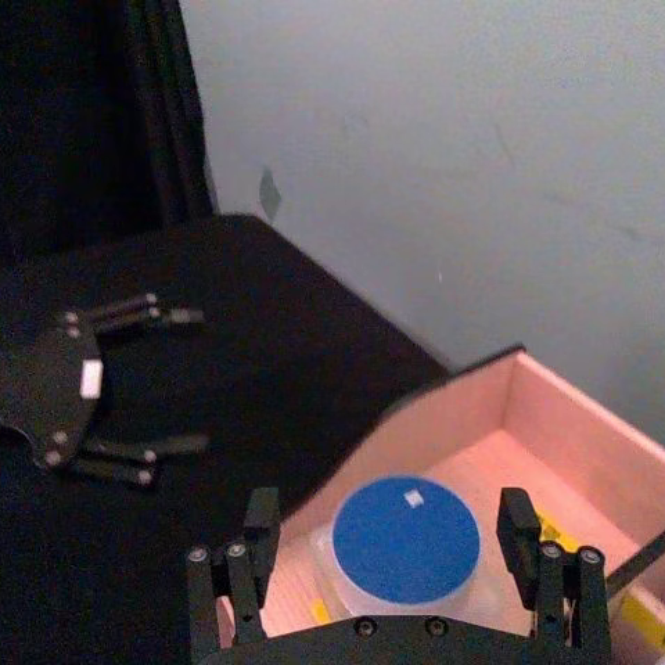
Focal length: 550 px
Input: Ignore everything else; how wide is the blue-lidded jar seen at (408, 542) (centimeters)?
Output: 5.2 cm
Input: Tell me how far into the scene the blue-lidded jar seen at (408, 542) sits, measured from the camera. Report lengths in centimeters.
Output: 19.2 cm
